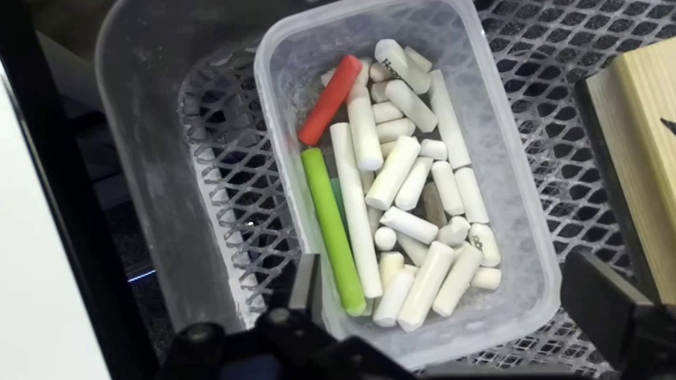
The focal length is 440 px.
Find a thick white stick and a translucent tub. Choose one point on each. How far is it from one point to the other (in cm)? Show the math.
Thick white stick: at (425, 286), depth ≈ 19.3 cm
Translucent tub: at (520, 259), depth ≈ 18.6 cm
Gap in the image plane ≈ 4.1 cm
Depth gap = 19.3 − 18.6 = 0.7 cm
Straight-line distance = √(gap in the image plane² + depth gap²) = √(4.1² + 0.7²) = 4.2 cm
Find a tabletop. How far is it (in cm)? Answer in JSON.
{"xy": [5, 253], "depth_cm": 13.0}
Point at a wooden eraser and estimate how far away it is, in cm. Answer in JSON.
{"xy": [675, 189], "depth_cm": 17.6}
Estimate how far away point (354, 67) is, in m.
0.196
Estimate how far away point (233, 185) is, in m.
0.214
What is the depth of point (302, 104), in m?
0.201
